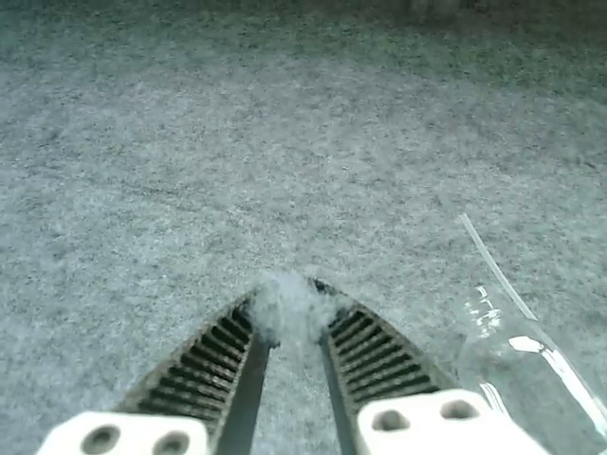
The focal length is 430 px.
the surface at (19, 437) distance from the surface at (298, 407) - 11 cm
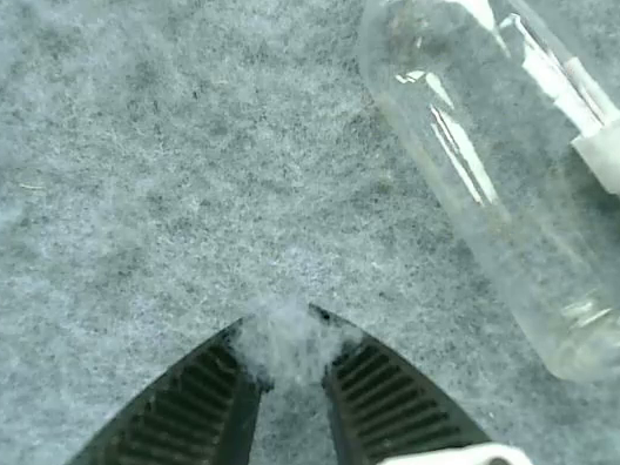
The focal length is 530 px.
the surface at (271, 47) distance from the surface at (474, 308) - 9 cm
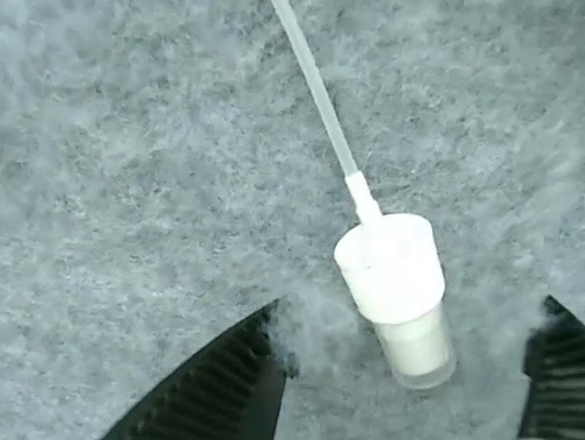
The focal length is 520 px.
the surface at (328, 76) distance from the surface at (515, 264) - 7 cm
